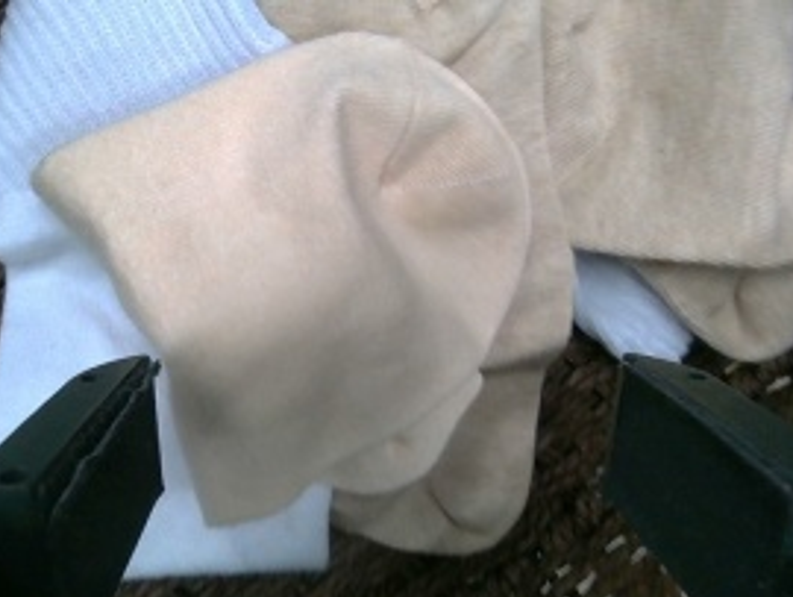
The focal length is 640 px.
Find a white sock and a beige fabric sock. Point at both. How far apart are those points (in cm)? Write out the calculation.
White sock: pixel (624, 316), depth ≈ 16.3 cm
Beige fabric sock: pixel (298, 207), depth ≈ 11.6 cm
Offset in the image plane ≈ 8.3 cm
Depth offset = 16.3 - 11.6 = 4.7 cm
Total distance = √(offset in the image plane² + depth offset²) = √(8.3² + 4.7²) = 9.5 cm
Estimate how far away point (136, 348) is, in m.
0.148
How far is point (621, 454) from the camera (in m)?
0.094
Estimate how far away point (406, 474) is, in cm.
14.3
